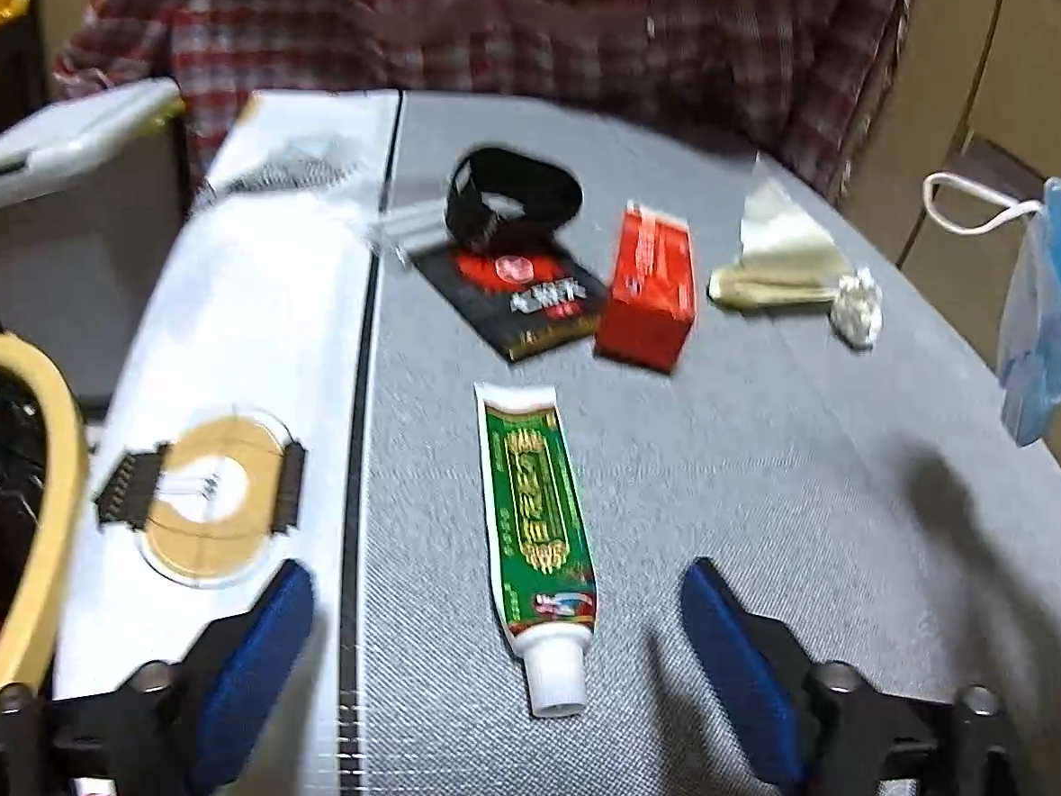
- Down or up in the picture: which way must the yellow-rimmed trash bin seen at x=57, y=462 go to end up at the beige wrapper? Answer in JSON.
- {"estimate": "up"}
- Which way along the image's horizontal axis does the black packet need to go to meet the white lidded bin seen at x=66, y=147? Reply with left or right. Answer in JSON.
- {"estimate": "left"}
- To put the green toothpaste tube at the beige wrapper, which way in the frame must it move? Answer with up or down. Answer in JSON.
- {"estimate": "up"}
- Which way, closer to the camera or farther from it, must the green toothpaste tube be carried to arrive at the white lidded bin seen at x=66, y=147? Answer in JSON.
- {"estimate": "farther"}
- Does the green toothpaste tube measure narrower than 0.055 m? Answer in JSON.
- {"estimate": true}
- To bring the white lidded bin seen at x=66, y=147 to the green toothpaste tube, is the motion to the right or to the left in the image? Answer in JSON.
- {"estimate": "right"}
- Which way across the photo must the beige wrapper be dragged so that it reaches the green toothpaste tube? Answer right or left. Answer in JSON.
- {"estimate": "left"}
